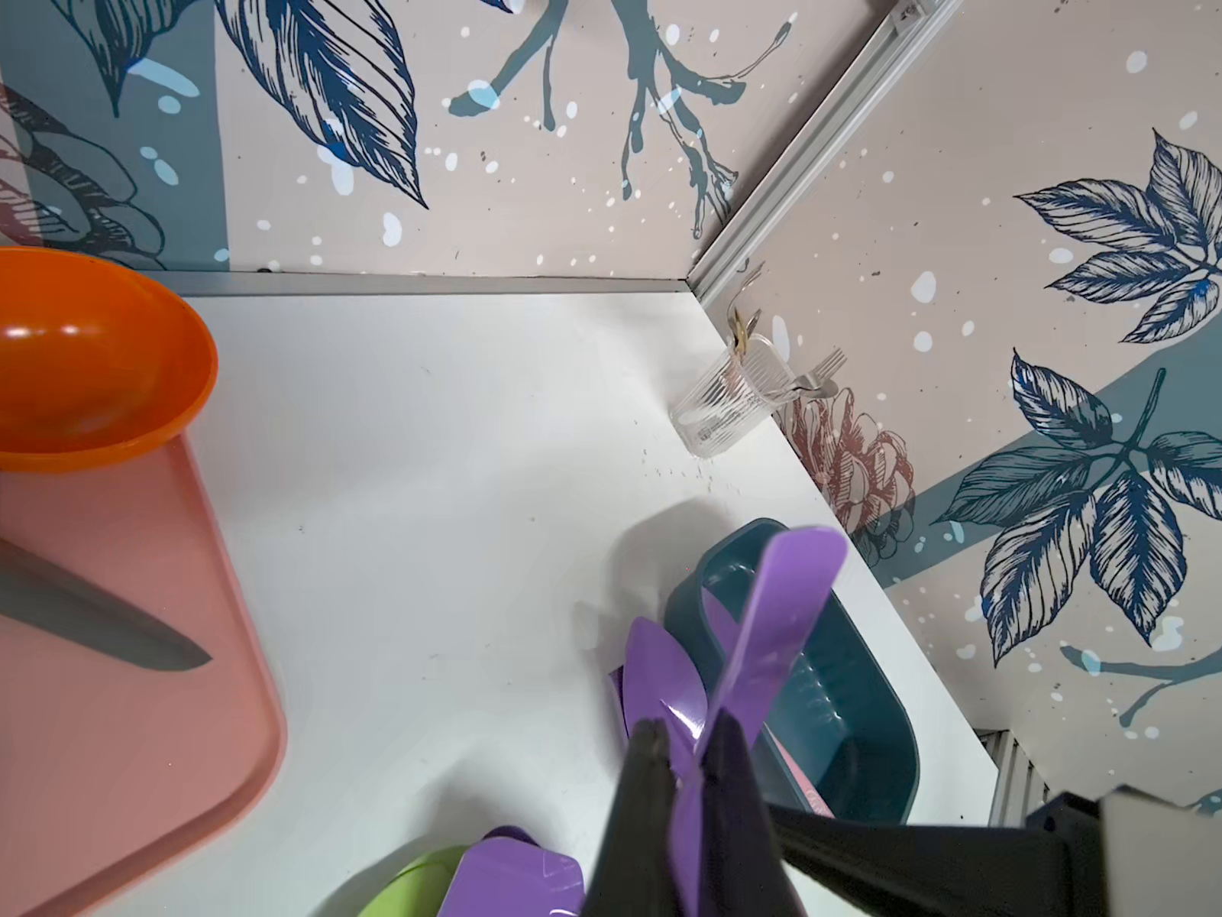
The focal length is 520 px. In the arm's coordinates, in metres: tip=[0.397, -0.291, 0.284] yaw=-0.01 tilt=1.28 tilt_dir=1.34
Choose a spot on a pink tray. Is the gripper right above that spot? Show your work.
Pink tray: pixel (117, 759)
Going straight down, the gripper lands at: (371, 875)
Offset right in the image ~ -0.115 m
Offset up in the image ~ 0.032 m
Image right, in the arm's axes = (cos(yaw), sin(yaw)) = (cos(-0.01), sin(-0.01)) = (1.000, -0.010)
Image up, in the arm's axes = (-sin(yaw), cos(yaw)) = (0.010, 1.000)
Move = offset right * image right + offset up * image up = -0.115 * (1.000, -0.010) + 0.032 * (0.010, 1.000) = (-0.115, 0.033) m
Target = tip + move = (0.397, -0.291) + (-0.115, 0.033) = (0.282, -0.258) m
Distance to move = sqrt((-0.115)**2 + 0.033**2) = 0.120 m
Lined up (within 0.02 m)? 0.120 >= 0.02, so no
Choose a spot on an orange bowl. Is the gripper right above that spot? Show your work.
Orange bowl: pixel (87, 348)
Going straight down, the gripper lands at: (371, 875)
Offset right in the image ~ -0.217 m
Offset up in the image ~ 0.189 m
Image right, in the arm's axes = (cos(yaw), sin(yaw)) = (cos(-0.01), sin(-0.01)) = (1.000, -0.010)
Image up, in the arm's axes = (-sin(yaw), cos(yaw)) = (0.010, 1.000)
Move = offset right * image right + offset up * image up = -0.217 * (1.000, -0.010) + 0.189 * (0.010, 1.000) = (-0.215, 0.191) m
Target = tip + move = (0.397, -0.291) + (-0.215, 0.191) = (0.182, -0.100) m
Distance to move = sqrt((-0.215)**2 + 0.191**2) = 0.288 m
Lined up (within 0.02 m)? 0.288 >= 0.02, so no
